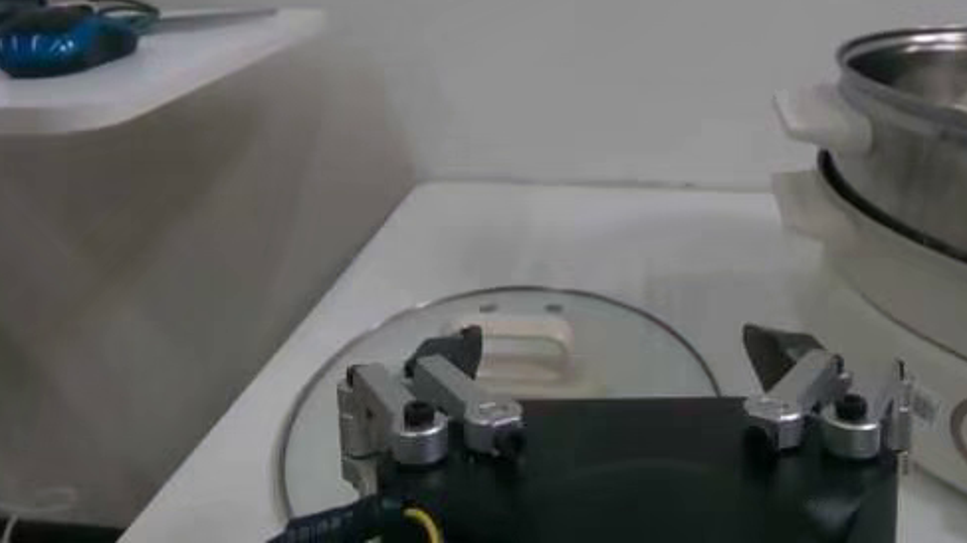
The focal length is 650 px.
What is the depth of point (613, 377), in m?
0.46
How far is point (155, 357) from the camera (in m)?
0.94
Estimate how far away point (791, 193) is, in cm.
42.7
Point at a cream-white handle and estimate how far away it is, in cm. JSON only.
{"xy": [823, 121], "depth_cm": 37.3}
